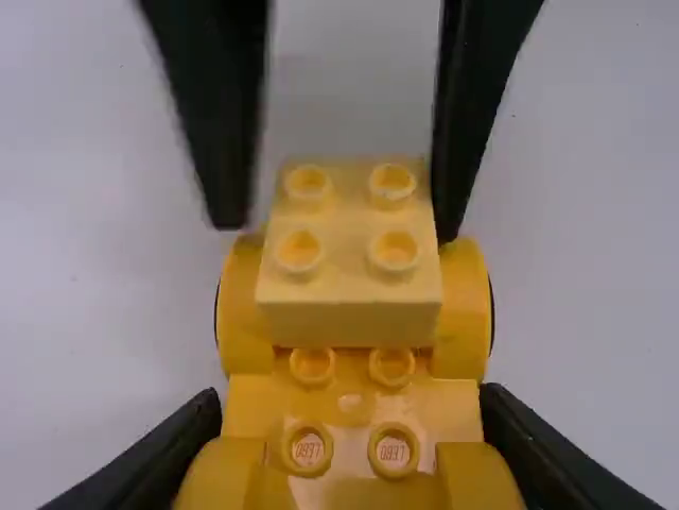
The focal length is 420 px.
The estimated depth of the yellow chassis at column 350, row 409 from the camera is 8.4 centimetres.
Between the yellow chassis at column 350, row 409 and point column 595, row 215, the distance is 10.4 centimetres.
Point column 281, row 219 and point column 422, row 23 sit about 15.4 centimetres from each other.
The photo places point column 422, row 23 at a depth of 18.8 centimetres.
